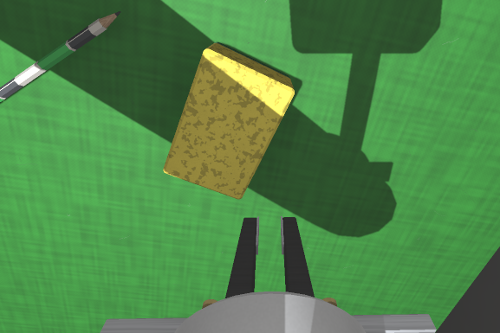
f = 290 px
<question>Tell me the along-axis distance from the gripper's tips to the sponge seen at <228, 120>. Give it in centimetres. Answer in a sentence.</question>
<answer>Projected onto the approach axis, the distance from the fingertips to the sponge seen at <228, 120> comes to 6.1 centimetres.</answer>
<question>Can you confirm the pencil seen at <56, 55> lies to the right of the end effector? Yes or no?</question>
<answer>no</answer>
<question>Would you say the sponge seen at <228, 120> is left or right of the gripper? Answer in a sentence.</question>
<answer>The sponge seen at <228, 120> is positioned to the gripper's left.</answer>
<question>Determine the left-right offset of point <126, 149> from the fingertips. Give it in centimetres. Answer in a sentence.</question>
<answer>The TCP must translate sideways to align with point <126, 149>, by 11.5 centimetres to the left.</answer>
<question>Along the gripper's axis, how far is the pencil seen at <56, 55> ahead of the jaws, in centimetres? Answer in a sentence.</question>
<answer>The fingertips would draw even with the pencil seen at <56, 55> after a forward move of 9.5 centimetres.</answer>
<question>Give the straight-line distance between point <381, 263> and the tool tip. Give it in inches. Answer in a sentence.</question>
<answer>Point <381, 263> lies roughly 8.2 inches from the fingertips.</answer>
